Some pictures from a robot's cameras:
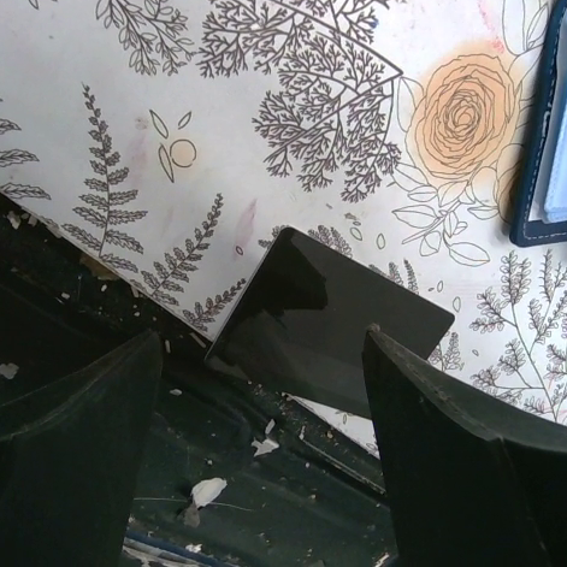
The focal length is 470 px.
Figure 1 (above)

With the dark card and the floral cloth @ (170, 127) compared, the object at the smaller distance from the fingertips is the dark card.
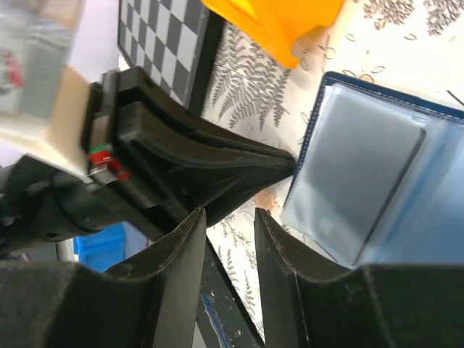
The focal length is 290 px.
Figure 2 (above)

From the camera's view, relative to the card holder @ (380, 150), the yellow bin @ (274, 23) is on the left.
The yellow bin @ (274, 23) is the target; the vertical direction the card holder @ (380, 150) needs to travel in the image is up.
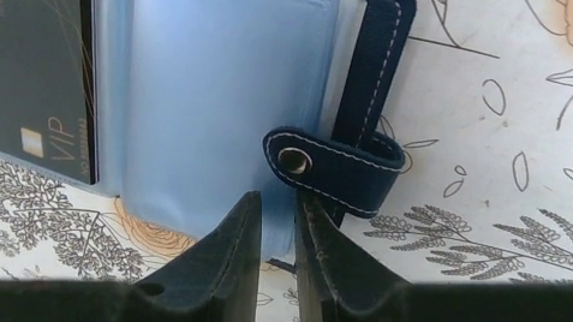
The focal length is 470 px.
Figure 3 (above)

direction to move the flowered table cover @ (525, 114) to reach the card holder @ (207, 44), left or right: left
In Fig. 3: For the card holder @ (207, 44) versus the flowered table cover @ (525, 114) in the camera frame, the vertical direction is up.
